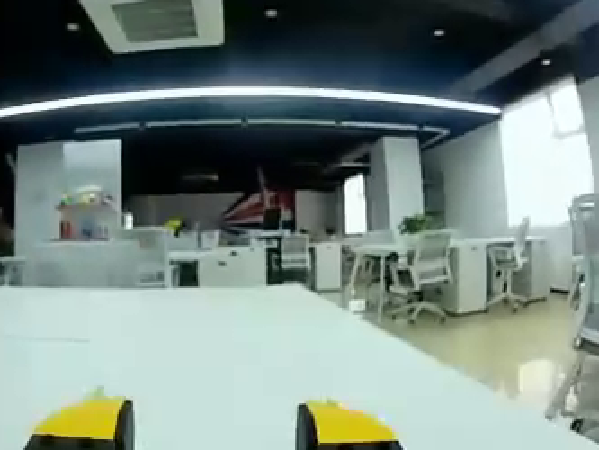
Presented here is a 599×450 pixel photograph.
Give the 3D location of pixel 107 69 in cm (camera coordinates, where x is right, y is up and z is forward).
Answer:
(-177.1, 152.1, 307.6)

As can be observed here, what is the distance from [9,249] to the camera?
4152 millimetres

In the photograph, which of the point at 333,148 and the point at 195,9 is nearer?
the point at 195,9

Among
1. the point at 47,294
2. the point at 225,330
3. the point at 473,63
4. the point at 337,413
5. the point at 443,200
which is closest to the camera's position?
the point at 337,413

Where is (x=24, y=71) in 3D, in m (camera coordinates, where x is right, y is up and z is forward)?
(-2.525, 1.514, 2.693)

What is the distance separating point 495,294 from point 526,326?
0.889 meters

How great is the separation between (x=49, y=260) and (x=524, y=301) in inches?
177.30

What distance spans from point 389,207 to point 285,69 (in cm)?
288.4

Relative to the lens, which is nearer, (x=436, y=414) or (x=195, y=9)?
(x=436, y=414)

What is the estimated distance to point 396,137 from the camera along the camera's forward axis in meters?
5.947

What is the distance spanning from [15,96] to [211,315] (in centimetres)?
404.2

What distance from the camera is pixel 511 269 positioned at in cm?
376.7

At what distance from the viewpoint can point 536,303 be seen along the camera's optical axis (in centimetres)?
381.0

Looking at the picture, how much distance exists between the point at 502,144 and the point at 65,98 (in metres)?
5.837

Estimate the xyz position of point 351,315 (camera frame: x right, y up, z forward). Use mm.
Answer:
(105, -173, 717)

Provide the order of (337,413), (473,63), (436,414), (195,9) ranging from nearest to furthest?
(337,413) < (436,414) < (195,9) < (473,63)

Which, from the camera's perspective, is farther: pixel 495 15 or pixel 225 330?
pixel 495 15

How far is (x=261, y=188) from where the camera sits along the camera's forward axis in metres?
5.207

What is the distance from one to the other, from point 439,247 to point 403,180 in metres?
2.363

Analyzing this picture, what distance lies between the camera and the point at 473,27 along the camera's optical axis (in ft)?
9.642

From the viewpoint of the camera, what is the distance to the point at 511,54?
3.400 metres

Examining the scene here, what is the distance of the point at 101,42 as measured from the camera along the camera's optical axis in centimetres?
261.2

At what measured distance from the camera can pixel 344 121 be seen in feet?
18.169
